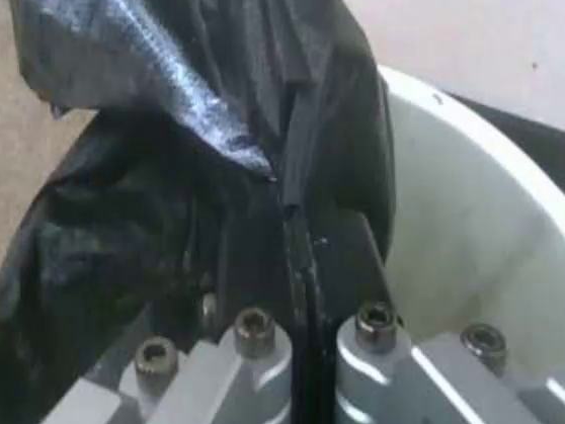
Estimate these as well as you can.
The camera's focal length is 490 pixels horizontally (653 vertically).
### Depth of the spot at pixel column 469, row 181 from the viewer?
234mm.

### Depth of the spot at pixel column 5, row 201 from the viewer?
528mm.

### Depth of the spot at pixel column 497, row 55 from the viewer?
481mm.

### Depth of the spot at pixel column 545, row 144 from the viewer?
523mm.

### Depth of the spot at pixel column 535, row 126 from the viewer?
516mm.

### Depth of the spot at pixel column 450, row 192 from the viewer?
245mm.

